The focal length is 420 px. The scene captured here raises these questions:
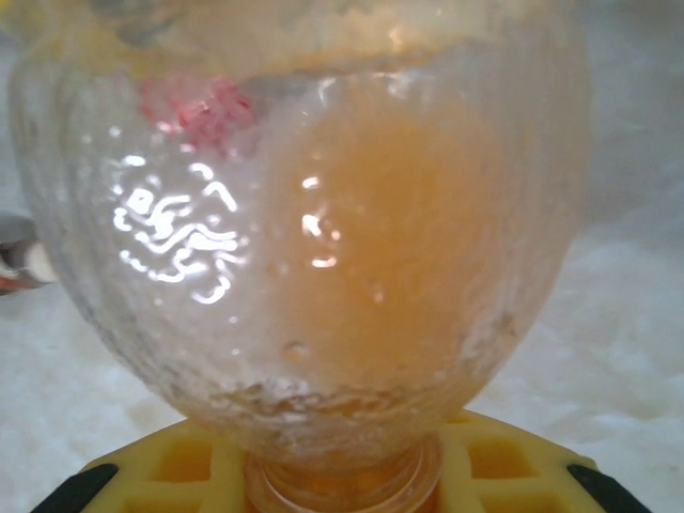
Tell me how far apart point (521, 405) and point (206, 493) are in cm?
19.1

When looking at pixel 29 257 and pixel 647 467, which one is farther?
pixel 29 257

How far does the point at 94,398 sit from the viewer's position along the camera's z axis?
30.4 cm

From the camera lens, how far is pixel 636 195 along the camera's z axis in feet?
0.669

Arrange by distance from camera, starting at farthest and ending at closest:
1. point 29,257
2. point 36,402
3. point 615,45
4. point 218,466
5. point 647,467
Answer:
point 36,402 > point 29,257 > point 615,45 > point 647,467 > point 218,466

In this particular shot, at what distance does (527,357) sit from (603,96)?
0.457ft

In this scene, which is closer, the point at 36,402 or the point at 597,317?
the point at 597,317

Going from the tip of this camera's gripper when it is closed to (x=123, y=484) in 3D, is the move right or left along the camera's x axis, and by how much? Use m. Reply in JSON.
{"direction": "left", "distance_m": 0.031}

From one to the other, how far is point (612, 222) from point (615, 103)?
62 mm

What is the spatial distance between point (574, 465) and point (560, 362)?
162mm

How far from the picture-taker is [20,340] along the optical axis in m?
0.338

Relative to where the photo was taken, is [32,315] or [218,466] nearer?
[218,466]

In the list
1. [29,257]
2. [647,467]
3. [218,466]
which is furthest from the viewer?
[29,257]

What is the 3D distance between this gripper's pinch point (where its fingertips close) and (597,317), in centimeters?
16.6

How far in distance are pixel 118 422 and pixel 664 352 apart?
1.090 ft

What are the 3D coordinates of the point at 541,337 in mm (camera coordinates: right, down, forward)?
(100, 38, 211)

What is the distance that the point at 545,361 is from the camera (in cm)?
20.9

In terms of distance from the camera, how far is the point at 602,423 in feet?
0.648

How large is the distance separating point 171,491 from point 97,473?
12mm

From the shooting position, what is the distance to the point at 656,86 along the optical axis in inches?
8.12

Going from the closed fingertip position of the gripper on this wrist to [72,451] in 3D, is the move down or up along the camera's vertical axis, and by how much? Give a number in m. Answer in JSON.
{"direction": "down", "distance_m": 0.105}

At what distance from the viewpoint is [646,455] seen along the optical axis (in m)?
0.190

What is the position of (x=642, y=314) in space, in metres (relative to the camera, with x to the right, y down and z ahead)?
(0.142, 0.025, 0.197)

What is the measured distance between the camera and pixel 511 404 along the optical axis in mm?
212

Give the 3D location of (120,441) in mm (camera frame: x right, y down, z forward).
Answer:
(-156, 127, 292)

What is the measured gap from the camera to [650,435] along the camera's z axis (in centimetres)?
19.1

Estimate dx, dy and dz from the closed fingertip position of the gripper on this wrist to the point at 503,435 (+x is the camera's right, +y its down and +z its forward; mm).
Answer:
(27, -6, -23)
